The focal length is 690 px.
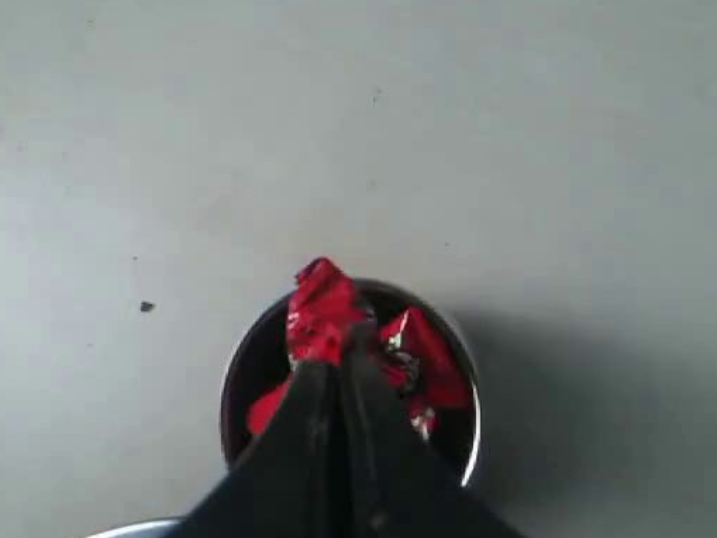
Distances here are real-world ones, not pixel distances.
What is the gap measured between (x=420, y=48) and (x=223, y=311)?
128 mm

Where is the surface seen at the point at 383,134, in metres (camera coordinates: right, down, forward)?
(0.010, -0.052, 0.265)

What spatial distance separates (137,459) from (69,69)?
0.17 metres

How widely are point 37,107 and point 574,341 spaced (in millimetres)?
236

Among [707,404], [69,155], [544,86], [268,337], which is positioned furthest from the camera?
[69,155]

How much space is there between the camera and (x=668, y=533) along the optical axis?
8.97 inches

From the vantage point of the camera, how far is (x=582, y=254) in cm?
24.6

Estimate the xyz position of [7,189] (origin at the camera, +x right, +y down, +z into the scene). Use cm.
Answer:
(-14.6, -3.3, 28.7)

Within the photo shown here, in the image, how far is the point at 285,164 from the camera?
0.27m

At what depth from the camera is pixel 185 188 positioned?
0.900 ft

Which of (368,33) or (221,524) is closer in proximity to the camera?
(221,524)

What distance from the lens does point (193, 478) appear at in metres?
0.25

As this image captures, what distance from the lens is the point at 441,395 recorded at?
0.18 meters

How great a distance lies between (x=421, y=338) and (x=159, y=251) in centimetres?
13.6

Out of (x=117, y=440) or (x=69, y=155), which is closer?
(x=117, y=440)

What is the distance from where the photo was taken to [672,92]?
25.1cm

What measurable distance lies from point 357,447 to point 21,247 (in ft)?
0.78

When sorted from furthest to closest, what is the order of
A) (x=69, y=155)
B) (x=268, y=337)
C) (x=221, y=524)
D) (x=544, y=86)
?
1. (x=69, y=155)
2. (x=544, y=86)
3. (x=268, y=337)
4. (x=221, y=524)

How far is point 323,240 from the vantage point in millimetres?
262

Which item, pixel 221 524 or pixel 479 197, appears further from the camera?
pixel 479 197

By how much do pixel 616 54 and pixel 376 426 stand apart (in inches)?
8.40

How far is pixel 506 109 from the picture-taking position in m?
0.26

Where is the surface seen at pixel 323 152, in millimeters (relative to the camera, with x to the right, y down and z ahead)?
(-14, -45, 268)
